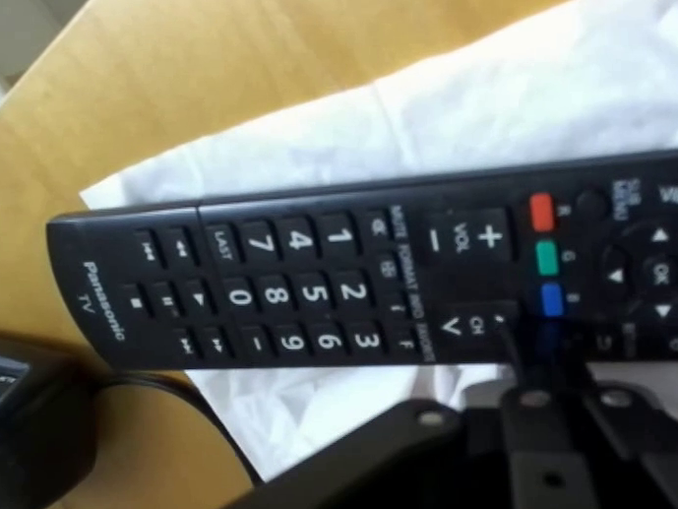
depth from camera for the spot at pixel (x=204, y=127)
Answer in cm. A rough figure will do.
It's 20 centimetres away.

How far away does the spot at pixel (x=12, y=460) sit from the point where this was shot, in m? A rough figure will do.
Its depth is about 0.23 metres.

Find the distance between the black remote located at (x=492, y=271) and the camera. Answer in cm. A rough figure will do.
About 17 centimetres from the camera.

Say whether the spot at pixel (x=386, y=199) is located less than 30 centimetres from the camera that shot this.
Yes.

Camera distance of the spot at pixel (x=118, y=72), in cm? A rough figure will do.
About 20 centimetres from the camera.

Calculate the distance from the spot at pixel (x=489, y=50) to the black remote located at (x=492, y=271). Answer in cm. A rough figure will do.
Estimated: 5 centimetres.

